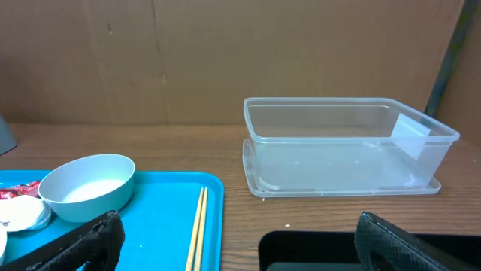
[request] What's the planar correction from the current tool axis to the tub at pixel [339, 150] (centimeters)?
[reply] 14.7 centimeters to the right / 10.0 centimeters down.
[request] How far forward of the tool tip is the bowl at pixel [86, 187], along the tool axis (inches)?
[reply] 9.6 inches.
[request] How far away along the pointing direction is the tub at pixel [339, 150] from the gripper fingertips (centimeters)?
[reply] 24.6 centimeters.
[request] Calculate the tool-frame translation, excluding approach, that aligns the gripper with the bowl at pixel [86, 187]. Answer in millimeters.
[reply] 246 millimeters to the left / 167 millimeters down.
